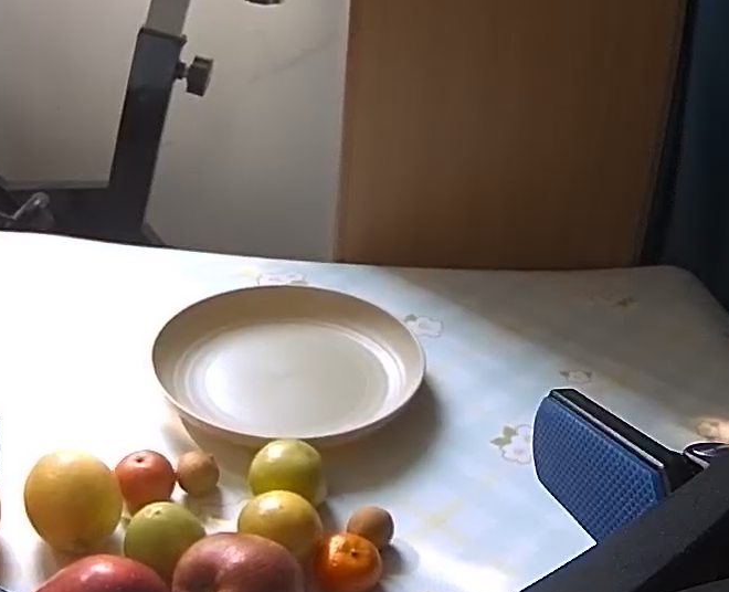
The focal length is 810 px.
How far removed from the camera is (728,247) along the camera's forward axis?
0.754m

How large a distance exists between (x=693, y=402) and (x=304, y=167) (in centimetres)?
94.6

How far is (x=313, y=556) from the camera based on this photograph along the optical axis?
435 mm

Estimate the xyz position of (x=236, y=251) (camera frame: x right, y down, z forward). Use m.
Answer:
(-0.230, -0.080, 1.481)

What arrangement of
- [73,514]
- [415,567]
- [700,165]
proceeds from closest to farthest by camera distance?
[73,514], [415,567], [700,165]

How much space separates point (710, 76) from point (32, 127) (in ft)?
3.700

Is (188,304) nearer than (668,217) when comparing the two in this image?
Yes

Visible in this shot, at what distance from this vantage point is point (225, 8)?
1.282 m

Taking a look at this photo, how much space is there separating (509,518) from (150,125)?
0.786 metres

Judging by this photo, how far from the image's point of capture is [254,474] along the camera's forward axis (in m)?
0.473

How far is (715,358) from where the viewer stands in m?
0.663

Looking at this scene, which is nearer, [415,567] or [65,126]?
[415,567]

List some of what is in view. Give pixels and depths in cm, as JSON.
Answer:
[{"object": "cream plate", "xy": [291, 367], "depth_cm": 61.6}]

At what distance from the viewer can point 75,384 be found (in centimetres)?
57.7

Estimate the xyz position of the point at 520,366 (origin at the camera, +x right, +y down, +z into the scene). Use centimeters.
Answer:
(12.4, 5.6, 64.4)

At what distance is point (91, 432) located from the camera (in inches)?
20.93

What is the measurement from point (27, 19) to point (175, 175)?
381 mm

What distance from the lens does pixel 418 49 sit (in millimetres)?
719
